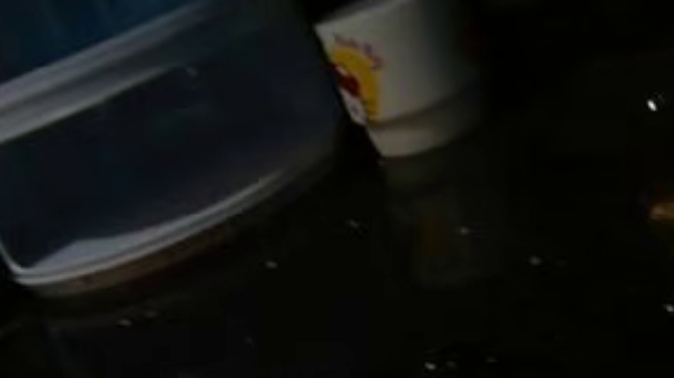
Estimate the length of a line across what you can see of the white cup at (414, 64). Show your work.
Real span ≈ 7.6 cm
Edges: (342, 91), (470, 44)
Span in the image = √((470 - 342)² + (91 - 44)²) = 136 px
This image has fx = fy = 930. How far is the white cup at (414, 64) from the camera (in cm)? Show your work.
Distance = focal length × real span / span in the image = 930 × 7.6 / 136 = 52.0 cm
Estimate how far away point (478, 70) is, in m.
0.523
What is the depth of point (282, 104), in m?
0.544
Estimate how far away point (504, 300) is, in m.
0.330
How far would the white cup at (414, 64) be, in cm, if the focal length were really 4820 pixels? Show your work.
Distance = focal length × real span / span in the image = 4820 × 7.6 / 136 = 269.4 cm
